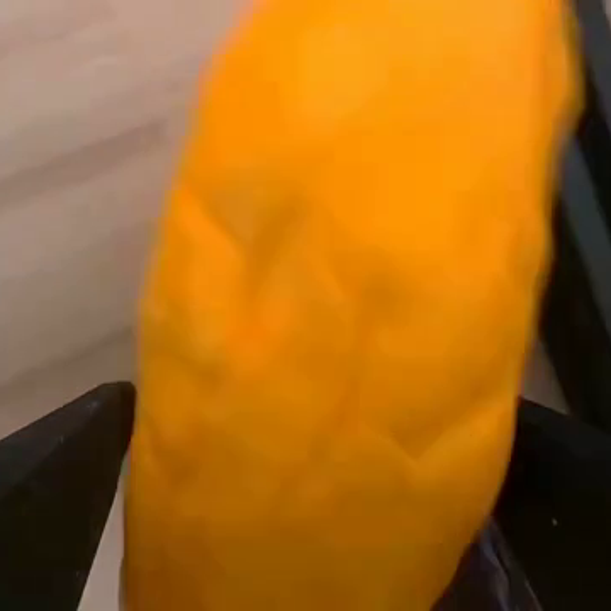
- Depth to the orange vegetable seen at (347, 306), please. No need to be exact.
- about 3 inches
